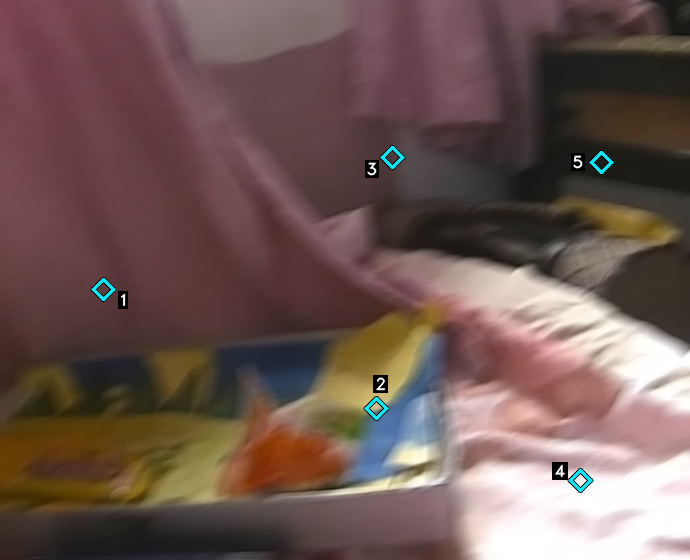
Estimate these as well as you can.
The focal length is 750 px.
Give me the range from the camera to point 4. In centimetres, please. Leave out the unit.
46.2
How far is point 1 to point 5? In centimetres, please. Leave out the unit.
65.8
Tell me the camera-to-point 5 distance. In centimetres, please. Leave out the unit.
96.3
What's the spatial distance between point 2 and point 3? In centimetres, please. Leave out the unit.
49.2
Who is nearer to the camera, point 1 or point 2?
point 2
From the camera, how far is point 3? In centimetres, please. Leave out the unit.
97.2
